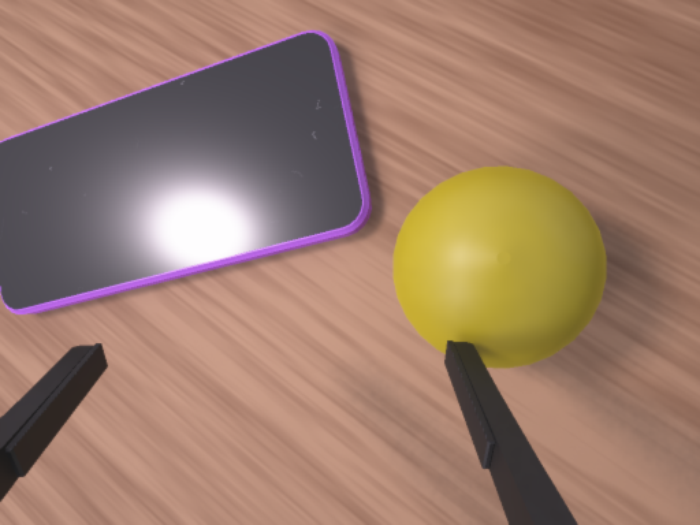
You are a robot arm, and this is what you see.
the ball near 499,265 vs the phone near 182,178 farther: The phone.
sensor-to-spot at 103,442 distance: 6.5 in.
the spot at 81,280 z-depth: 6.4 in.
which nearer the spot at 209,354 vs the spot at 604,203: The spot at 604,203.
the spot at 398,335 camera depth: 5.6 in.
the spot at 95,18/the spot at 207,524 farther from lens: The spot at 95,18.
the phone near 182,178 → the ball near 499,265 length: 4.7 in.
